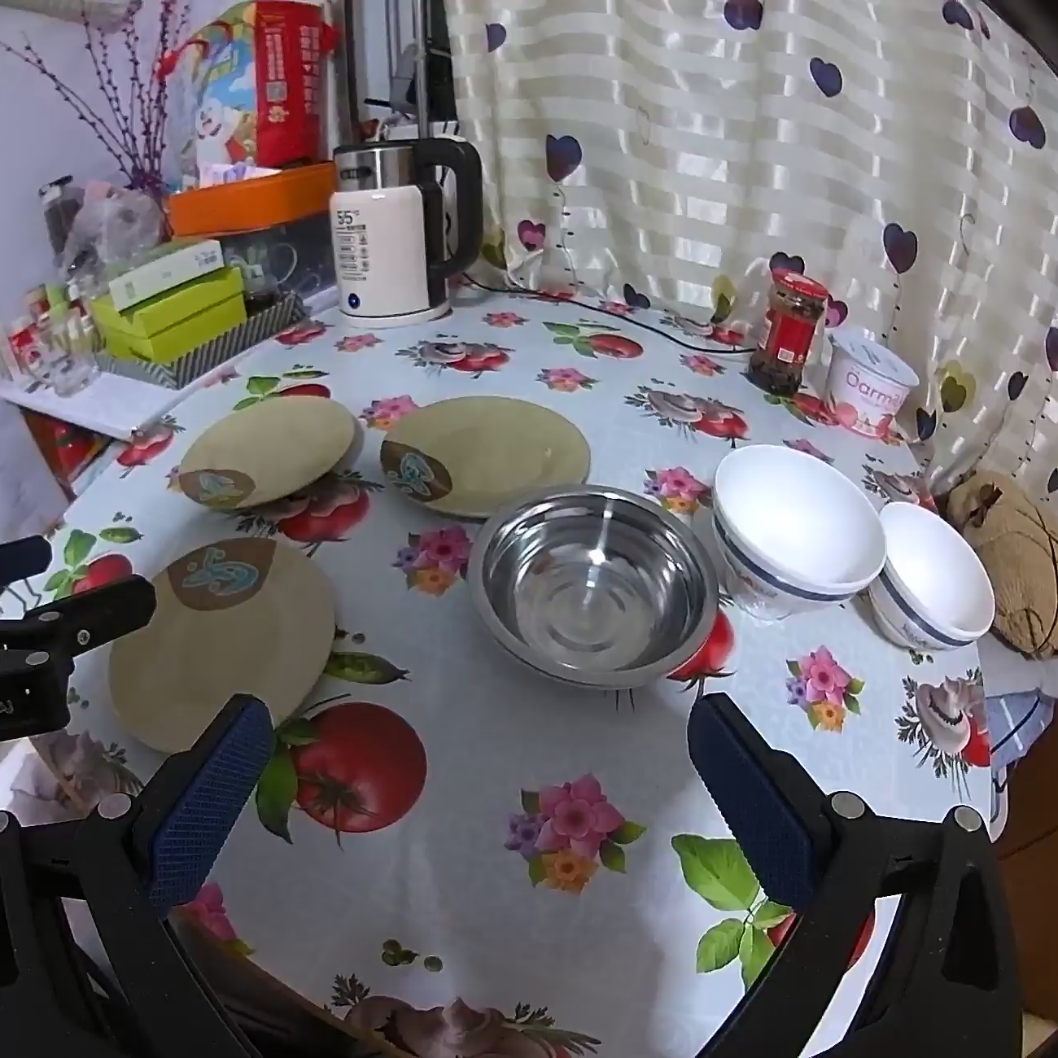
Prompt: Bucketing x into two bins where bin 0 is the right half, which does the large white bowl at (800, 538) fall in, column 1 or column 0?
Response: column 0

Prompt: In a per-half count of items, which half's total, right or left, does the large white bowl at (800, 538) add to?
Response: right

